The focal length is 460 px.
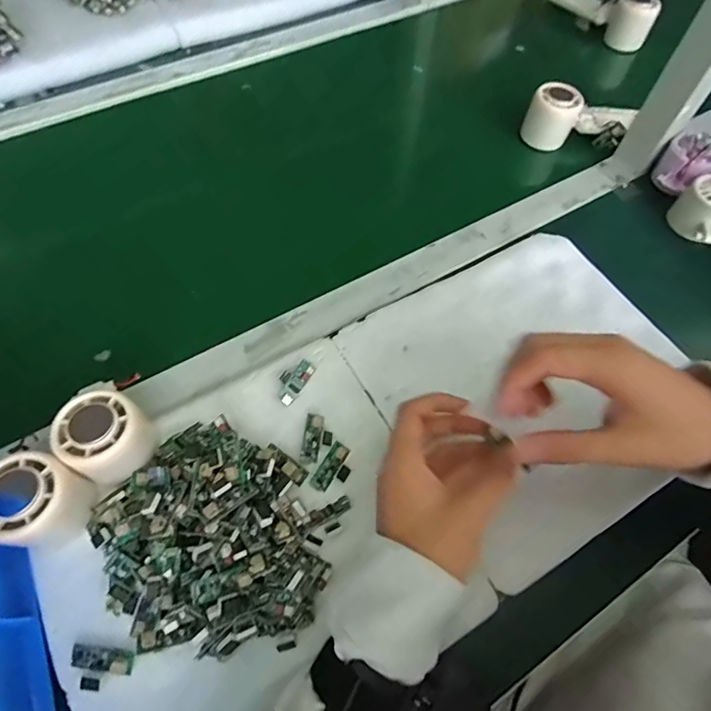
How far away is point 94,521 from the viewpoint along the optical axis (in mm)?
324

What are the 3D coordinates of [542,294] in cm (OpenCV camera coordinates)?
(17.9, -5.9, 44.0)

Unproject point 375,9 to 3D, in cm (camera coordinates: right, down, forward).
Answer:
(3.1, -53.1, 70.8)

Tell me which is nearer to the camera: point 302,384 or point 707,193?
point 302,384

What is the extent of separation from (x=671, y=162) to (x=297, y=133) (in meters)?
0.543

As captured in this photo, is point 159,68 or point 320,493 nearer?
point 320,493

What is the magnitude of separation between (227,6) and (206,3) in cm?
2.8

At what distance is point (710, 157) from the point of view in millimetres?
492

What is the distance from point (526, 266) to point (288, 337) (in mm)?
243

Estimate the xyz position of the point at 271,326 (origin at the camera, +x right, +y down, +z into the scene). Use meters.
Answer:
(-0.079, -0.027, 0.431)

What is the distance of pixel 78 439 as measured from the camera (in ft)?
1.009

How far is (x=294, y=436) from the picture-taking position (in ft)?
1.201

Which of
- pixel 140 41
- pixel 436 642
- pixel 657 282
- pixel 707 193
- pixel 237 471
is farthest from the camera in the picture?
pixel 140 41

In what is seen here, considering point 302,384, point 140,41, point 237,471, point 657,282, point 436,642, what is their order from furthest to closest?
point 140,41 > point 657,282 > point 302,384 > point 237,471 > point 436,642

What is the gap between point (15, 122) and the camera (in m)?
0.571

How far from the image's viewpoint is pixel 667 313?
1.863 ft

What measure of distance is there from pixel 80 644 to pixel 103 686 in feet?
0.101

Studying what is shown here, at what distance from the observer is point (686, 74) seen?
496 mm

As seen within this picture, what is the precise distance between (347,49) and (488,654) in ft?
2.592

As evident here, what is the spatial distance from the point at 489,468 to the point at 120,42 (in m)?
0.707

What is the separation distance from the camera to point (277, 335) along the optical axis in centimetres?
42.8

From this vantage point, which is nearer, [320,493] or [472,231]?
[320,493]

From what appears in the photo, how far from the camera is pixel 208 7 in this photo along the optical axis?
65.2cm
